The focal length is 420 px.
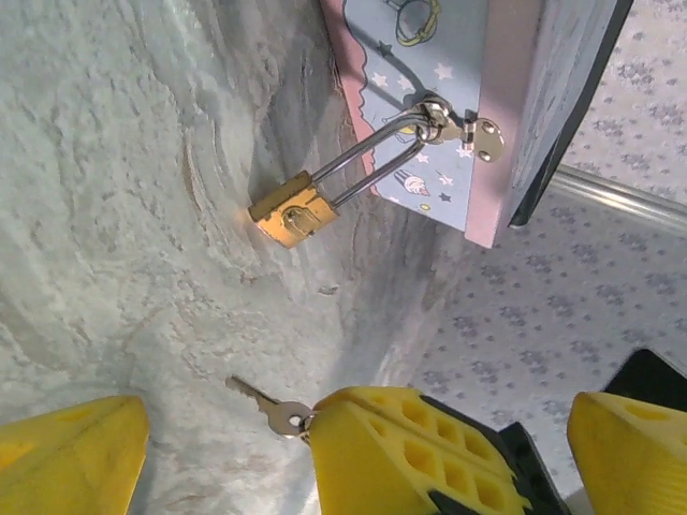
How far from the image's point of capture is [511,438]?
17.3 cm

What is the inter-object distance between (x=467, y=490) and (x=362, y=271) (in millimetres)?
178

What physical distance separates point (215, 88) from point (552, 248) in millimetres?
813

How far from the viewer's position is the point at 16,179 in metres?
0.088

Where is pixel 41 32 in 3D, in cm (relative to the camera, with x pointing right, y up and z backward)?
(-6.0, 4.4, -8.1)

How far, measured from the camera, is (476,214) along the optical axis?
0.193m

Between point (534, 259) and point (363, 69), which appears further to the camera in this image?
point (534, 259)

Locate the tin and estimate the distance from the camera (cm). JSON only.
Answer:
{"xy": [451, 65], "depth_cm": 13.1}

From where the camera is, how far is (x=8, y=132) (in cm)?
8.3

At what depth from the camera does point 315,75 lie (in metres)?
0.156

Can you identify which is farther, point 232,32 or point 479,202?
point 479,202

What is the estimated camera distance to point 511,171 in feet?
0.515

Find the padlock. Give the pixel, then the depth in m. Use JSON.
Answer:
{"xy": [293, 209], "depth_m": 0.151}

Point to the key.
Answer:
(263, 402)

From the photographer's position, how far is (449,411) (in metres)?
0.151

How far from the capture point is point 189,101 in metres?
0.115

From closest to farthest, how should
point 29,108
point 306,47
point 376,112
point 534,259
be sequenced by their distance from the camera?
point 29,108 < point 306,47 < point 376,112 < point 534,259

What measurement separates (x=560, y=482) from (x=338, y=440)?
69.8cm

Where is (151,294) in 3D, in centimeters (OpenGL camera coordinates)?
(-6.3, -1.2, -13.4)

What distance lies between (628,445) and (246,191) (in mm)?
129
